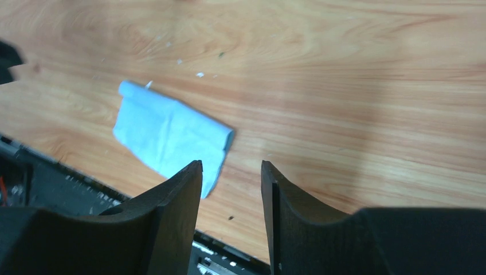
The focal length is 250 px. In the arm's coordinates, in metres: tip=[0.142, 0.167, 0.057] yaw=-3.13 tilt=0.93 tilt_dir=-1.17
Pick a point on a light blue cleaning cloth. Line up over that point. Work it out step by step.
Light blue cleaning cloth: at (169, 134)
Going straight down, the gripper lands at: (260, 159)
Gap right in the picture ≈ -0.090 m
Gap up in the picture ≈ 0.019 m
Picture right, in the arm's axes = (cos(yaw), sin(yaw)) = (cos(-3.13), sin(-3.13)) = (-1.000, -0.012)
Picture up, in the arm's axes = (-sin(yaw), cos(yaw)) = (0.012, -1.000)
Move = gap right × picture right + gap up × picture up = -0.090 × (-1.000, -0.012) + 0.019 × (0.012, -1.000) = (0.090, -0.018) m
Goal = tip + move = (0.142, 0.167) + (0.090, -0.018) = (0.232, 0.149) m
Length of the move = √(0.090² + (-0.018)²) = 0.092 m
Lined up to begin with (within 0.02 m)? 0.092 ≥ 0.02, so no
